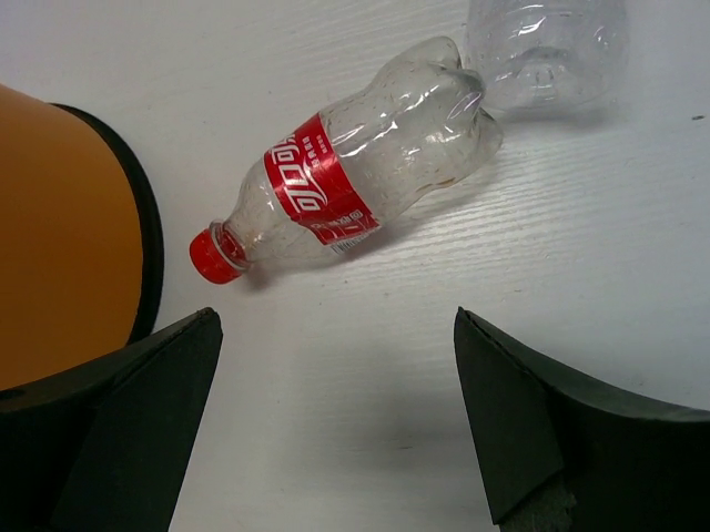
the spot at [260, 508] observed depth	25 centimeters
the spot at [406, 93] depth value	18 centimeters
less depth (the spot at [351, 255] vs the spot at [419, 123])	The spot at [419, 123]
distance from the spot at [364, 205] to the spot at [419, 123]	4 centimeters
